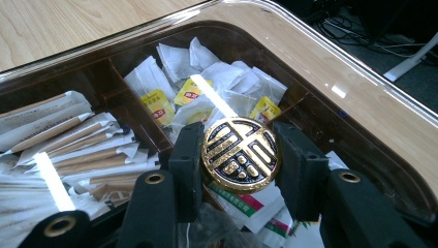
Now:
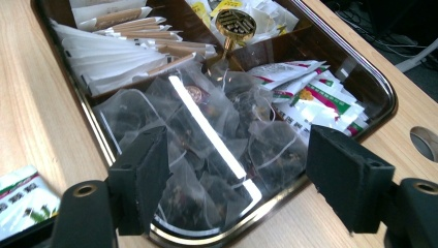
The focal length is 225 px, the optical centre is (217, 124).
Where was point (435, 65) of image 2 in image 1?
[436, 61]
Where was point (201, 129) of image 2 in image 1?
out of view
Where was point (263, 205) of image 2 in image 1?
out of view
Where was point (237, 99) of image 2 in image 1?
out of view
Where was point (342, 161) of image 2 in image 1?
on the gripper
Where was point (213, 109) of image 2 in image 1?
out of view
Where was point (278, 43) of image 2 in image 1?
hidden
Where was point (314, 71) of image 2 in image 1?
hidden
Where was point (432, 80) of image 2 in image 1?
[436, 77]
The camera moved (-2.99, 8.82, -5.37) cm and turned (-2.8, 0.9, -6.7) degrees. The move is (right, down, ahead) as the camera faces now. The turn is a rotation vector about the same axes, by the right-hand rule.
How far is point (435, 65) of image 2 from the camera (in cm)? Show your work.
Same point in image 1: (436, 61)
Lens distortion: small
Corrected for the turn = (436, 61) rotated by (2.8, -0.9, 6.7) degrees = (438, 76)
Disparity in y = 76 - 65 = 11 px
Pixels from centre = 76 - 124 = -48 px
Depth = (focal length * move down - pixels from centre * move ahead) / disparity = (225 * 8.82 - (-48) * (-5.37)) / 11 = (1984.5 - 257.76) / 11 = 1726.74 / 11 = 157.0 cm
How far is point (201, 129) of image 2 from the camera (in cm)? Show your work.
Same point in image 1: out of view, so can't triangulate
Depth by eye ~ 15.3 cm
